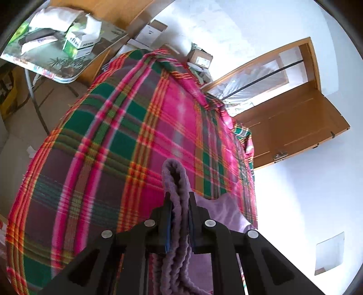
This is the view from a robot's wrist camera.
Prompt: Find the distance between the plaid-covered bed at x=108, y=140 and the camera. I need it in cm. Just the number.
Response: 17.6

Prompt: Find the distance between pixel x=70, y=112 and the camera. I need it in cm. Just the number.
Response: 15.0

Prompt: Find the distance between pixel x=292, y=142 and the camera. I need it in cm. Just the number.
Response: 115.4

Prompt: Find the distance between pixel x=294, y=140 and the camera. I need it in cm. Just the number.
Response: 113.6

